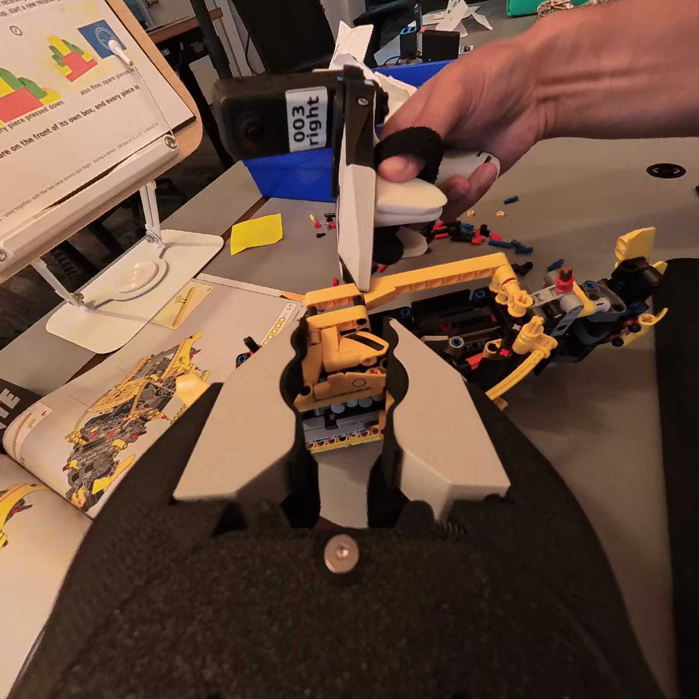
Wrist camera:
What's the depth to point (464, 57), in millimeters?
About 174 millimeters from the camera.

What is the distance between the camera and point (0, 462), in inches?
It's roughly 10.0 inches from the lens.

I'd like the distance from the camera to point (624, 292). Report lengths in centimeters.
Its depth is about 15.2 centimeters.

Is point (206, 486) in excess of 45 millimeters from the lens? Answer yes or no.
yes

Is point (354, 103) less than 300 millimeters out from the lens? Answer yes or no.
yes

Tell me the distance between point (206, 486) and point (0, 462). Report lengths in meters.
approx 0.338 meters

